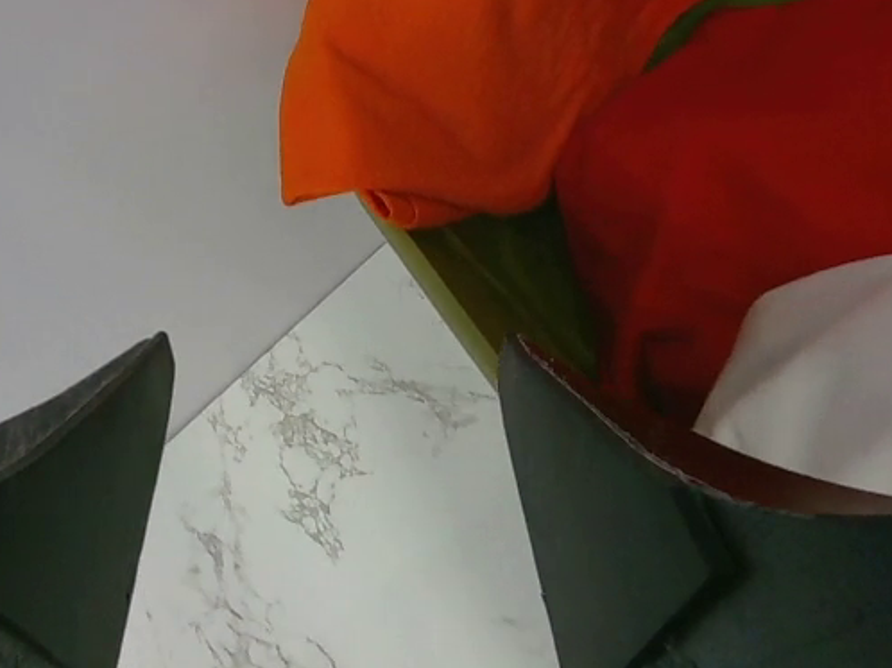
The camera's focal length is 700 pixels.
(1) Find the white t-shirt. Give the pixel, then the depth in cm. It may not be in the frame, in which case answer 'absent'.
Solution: x=830, y=364, 16.6 cm
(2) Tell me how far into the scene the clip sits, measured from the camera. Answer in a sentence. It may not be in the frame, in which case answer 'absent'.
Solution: absent
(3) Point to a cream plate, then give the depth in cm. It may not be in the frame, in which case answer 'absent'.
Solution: absent
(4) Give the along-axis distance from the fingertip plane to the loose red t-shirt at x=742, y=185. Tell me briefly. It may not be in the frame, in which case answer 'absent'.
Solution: 9.5 cm more.
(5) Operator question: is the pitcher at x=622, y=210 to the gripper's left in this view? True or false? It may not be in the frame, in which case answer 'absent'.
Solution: absent
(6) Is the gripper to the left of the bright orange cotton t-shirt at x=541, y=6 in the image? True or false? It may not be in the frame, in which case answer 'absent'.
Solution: True.
